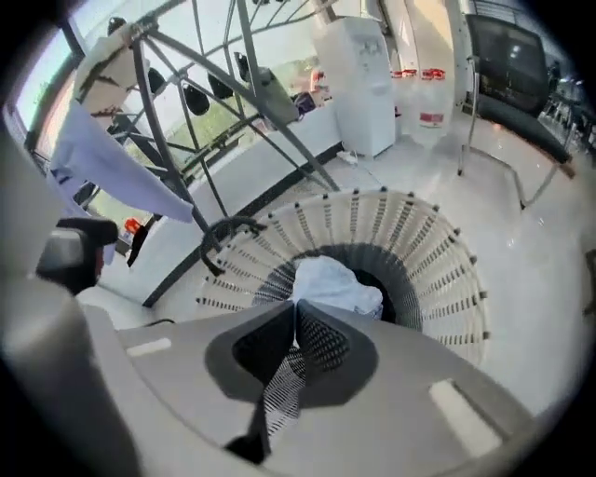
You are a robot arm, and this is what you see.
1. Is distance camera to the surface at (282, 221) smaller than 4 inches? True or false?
False.
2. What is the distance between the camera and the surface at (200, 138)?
30.5 inches.
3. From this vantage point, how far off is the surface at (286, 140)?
30.7 inches.
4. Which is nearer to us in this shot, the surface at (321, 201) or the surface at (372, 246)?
The surface at (321, 201).
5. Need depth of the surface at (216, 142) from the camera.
11.4 inches.
